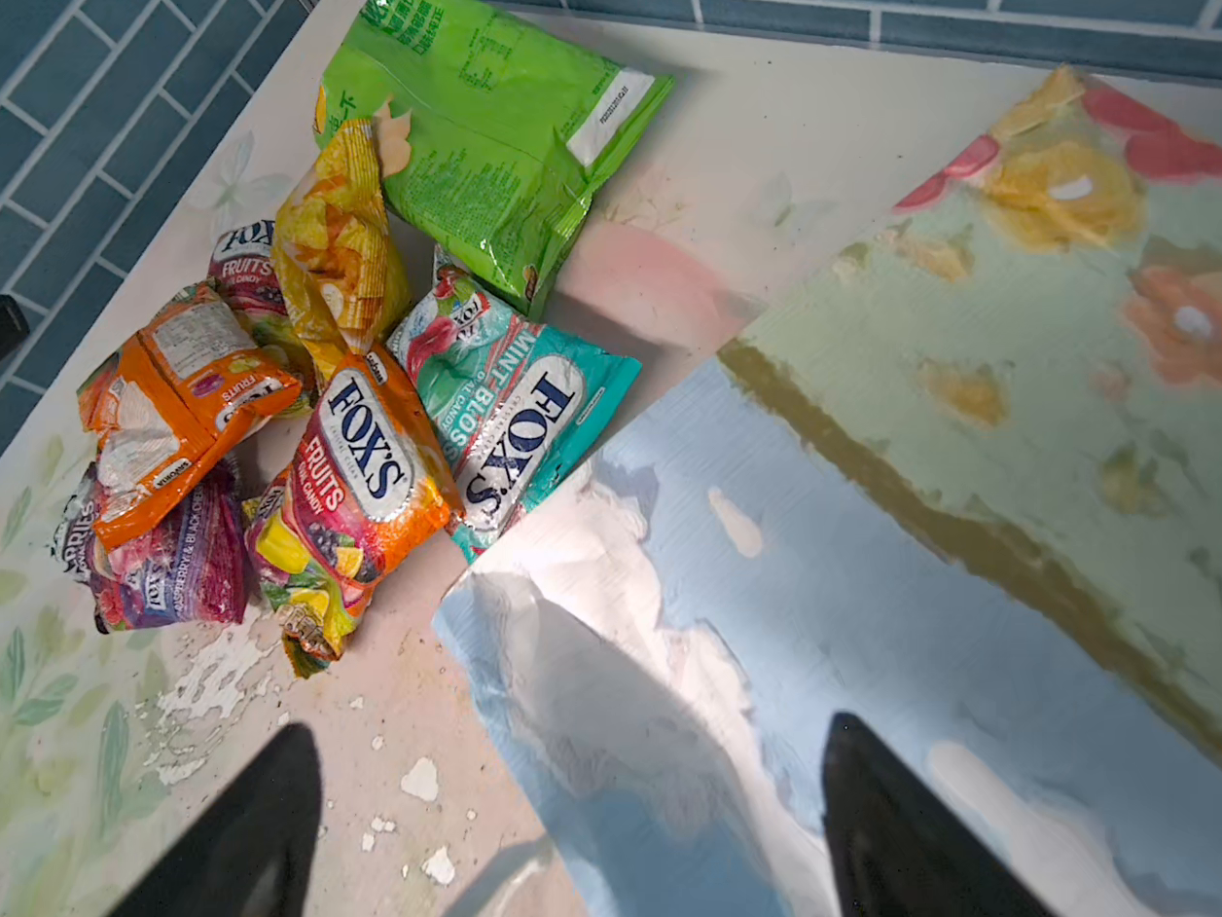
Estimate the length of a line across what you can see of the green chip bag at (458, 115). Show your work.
True size ~ 17.5 cm
Opposite edges: (340, 47), (594, 194)
Size in the image = sqrt((594 - 340)**2 + (194 - 47)**2) = 293 px
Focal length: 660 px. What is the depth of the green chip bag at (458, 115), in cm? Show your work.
Depth = focal length * true size / size in the image = 660 * 17.5 / 293 = 39.4 cm
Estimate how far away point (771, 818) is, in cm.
16.0
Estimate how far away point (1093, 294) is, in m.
0.180
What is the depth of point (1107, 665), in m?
0.147
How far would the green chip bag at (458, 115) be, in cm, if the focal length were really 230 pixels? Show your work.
Depth = focal length * true size / size in the image = 230 * 17.5 / 293 = 13.7 cm
